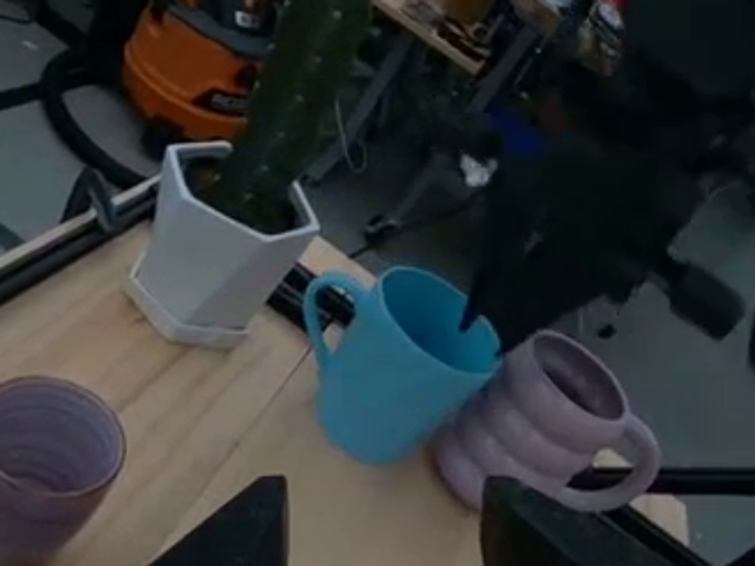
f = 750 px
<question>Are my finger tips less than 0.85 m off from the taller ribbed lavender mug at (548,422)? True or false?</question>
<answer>true</answer>
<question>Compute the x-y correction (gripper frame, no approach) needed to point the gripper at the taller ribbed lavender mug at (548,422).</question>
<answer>right: 0.118 m; down: 0.113 m</answer>
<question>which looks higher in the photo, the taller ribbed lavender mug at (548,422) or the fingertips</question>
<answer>the taller ribbed lavender mug at (548,422)</answer>
